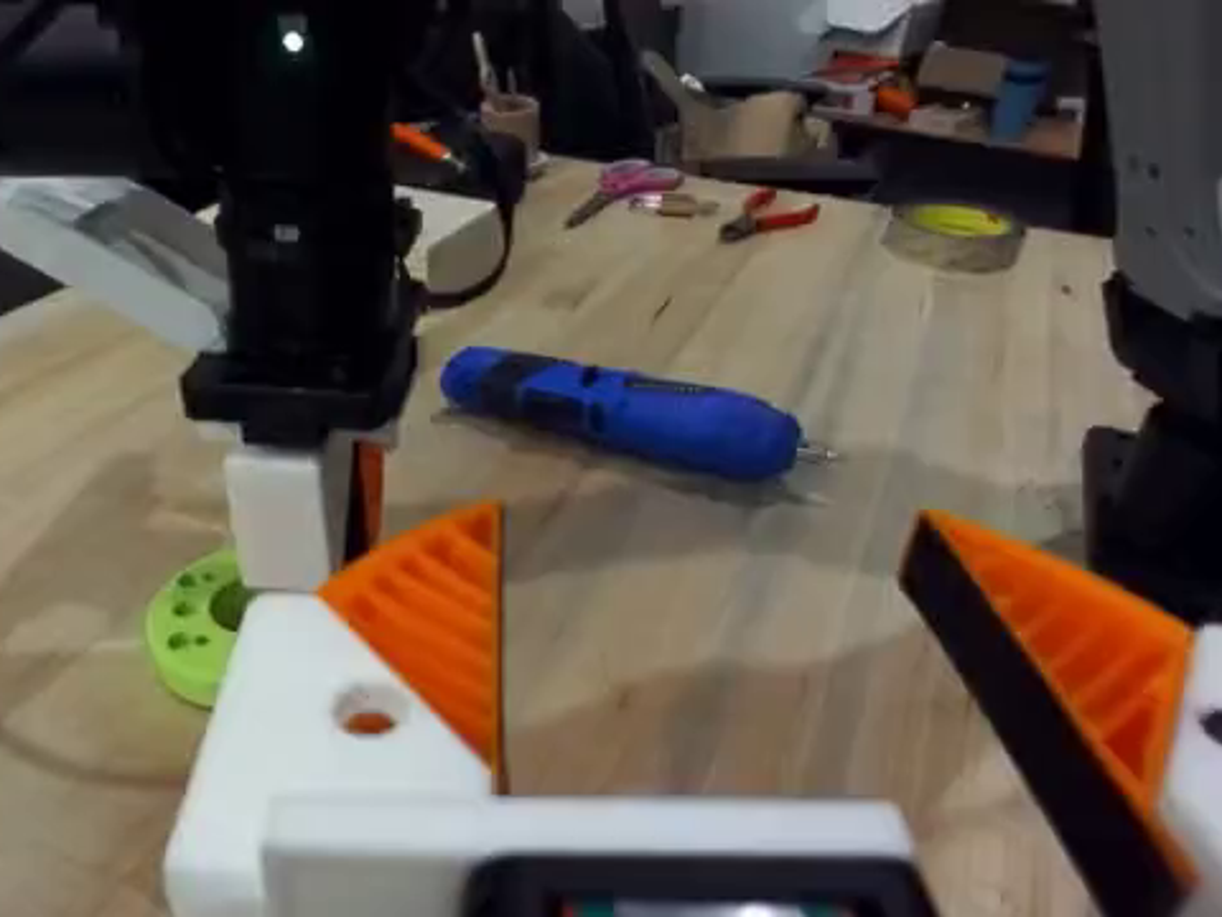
how long is the blue screwdriver at (x=698, y=429)
A. 0.834 metres
B. 0.228 metres
C. 0.437 metres
B. 0.228 metres
Teleop here, how wide is the blue screwdriver at (x=698, y=429) so I can set the jaws?
A. 0.043 metres
B. 0.063 metres
A. 0.043 metres
Okay, the blue screwdriver at (x=698, y=429) versus the lime green disc at (x=194, y=610): which one's closer to the camera?
A. the blue screwdriver
B. the lime green disc
B. the lime green disc
